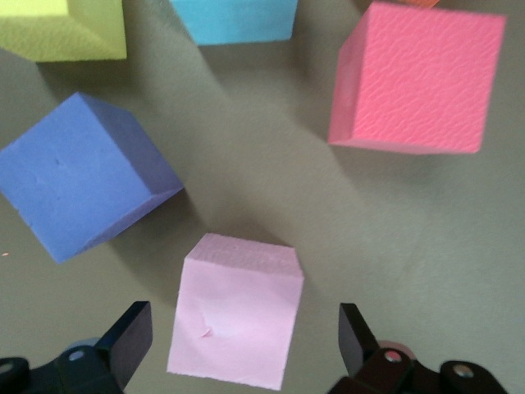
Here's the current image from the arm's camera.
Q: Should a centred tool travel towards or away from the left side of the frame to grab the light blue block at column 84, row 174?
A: Towards
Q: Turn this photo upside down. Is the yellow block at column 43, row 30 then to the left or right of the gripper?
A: Right
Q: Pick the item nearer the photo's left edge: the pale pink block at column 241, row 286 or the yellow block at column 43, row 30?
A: The yellow block
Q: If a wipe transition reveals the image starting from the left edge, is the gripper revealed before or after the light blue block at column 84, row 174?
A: After
